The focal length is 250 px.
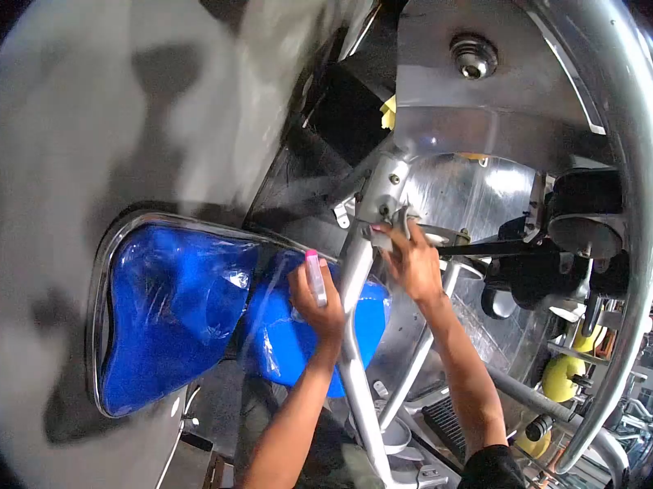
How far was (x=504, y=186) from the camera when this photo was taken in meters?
1.285

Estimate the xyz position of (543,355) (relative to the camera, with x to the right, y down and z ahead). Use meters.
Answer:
(1.982, 1.001, 1.460)

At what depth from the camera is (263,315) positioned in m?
0.621

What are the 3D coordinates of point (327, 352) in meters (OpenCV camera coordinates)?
(0.001, 0.161, 0.350)

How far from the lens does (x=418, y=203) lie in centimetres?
118.4

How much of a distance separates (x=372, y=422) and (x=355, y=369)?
0.157 meters

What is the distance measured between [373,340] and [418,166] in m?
0.896

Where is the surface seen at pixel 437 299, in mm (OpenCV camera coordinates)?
(172, 85, 354)

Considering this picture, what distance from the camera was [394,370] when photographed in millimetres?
1137

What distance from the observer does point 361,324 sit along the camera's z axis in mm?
645

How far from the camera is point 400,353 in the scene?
1.151 metres

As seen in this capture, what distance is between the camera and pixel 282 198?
103.8cm

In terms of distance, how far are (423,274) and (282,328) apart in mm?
407

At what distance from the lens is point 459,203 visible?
48.66 inches

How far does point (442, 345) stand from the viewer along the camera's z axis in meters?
0.332
